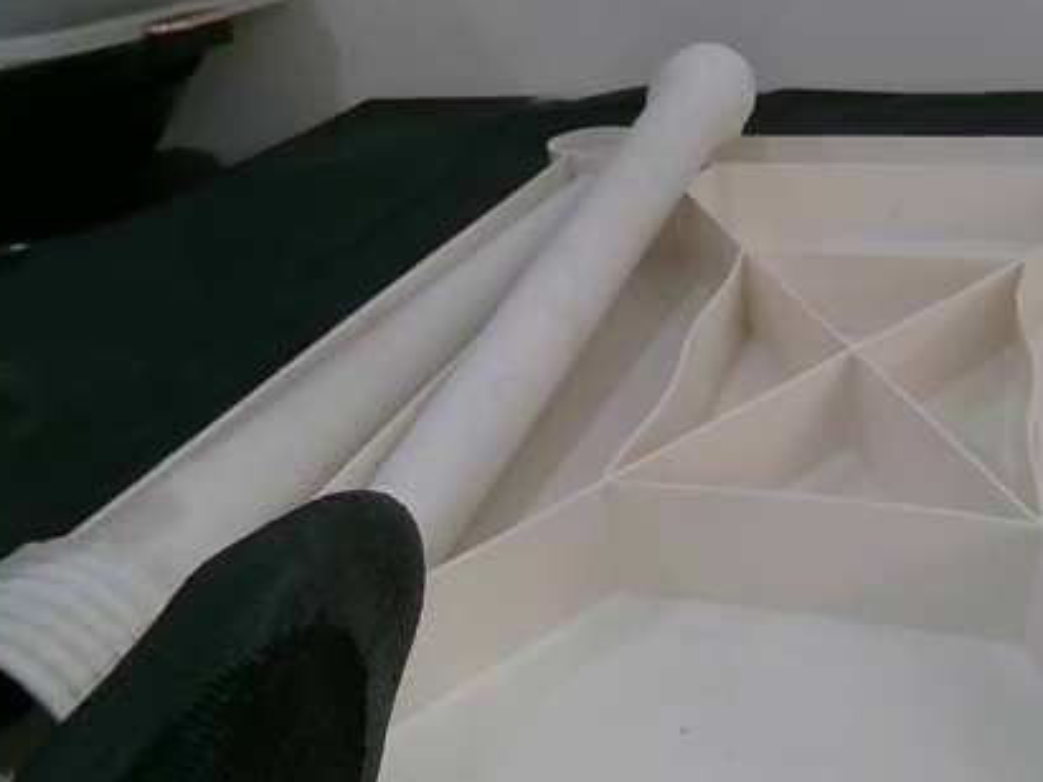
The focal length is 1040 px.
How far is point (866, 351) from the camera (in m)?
0.29
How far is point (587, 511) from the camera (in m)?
0.23
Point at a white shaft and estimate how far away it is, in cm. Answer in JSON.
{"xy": [447, 460], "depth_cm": 24.9}
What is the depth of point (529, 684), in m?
0.21
